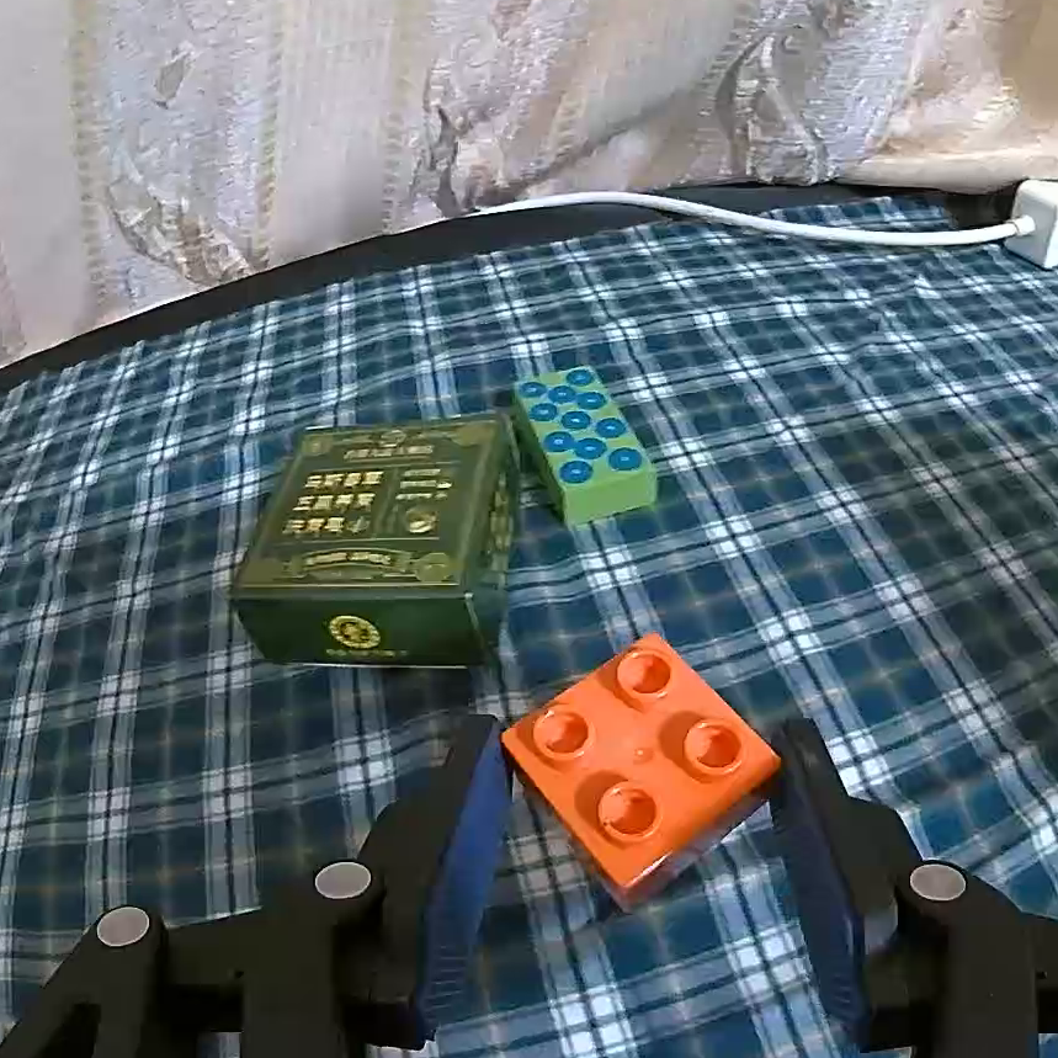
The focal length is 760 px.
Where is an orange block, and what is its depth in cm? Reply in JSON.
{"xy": [643, 761], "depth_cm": 10.5}
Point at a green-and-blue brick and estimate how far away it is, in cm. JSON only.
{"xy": [574, 434], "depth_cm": 23.4}
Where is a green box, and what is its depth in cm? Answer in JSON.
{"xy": [376, 556], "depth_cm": 17.4}
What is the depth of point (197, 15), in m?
0.24
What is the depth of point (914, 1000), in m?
0.06
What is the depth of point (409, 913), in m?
0.07
